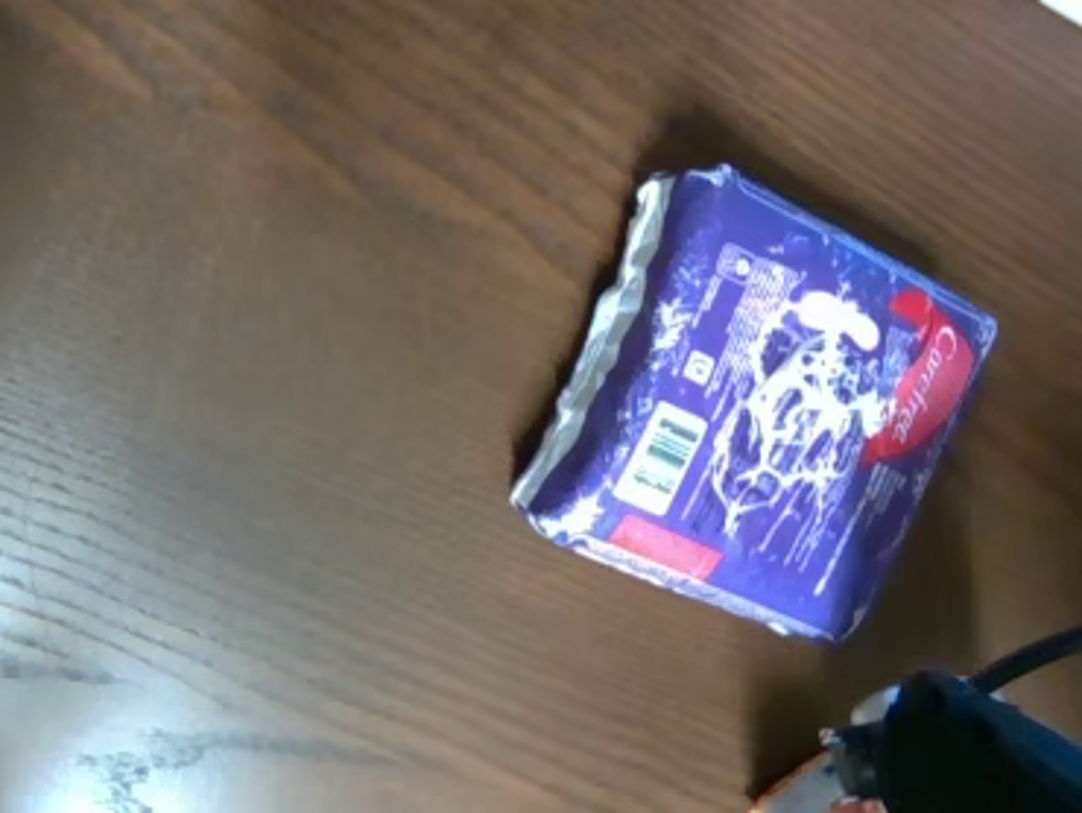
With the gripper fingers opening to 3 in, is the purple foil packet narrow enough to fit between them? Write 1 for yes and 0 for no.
0

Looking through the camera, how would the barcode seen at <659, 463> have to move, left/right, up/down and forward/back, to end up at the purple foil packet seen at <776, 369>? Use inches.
Right by 1.5 in, up by 1.2 in and forward by 0.1 in

